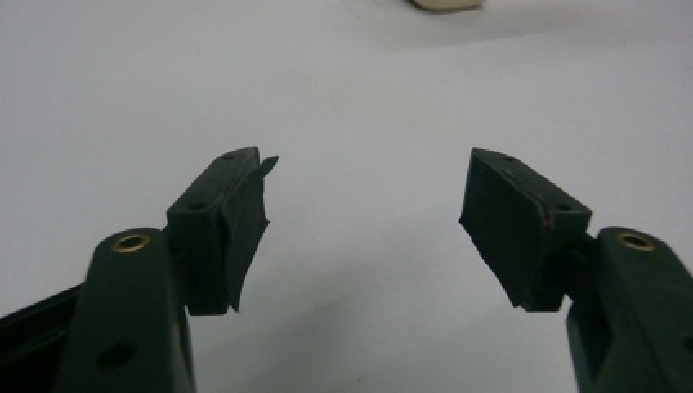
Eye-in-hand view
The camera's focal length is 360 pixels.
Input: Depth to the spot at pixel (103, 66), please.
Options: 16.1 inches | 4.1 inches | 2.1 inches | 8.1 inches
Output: 8.1 inches
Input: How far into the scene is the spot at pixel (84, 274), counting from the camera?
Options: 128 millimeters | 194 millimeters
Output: 128 millimeters
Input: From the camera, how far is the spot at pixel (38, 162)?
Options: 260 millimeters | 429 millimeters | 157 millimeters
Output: 157 millimeters
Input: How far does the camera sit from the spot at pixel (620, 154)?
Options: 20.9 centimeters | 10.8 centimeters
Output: 20.9 centimeters
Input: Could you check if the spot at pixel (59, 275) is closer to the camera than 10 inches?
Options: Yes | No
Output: Yes
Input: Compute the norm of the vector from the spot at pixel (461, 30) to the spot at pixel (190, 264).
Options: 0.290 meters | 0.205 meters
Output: 0.290 meters
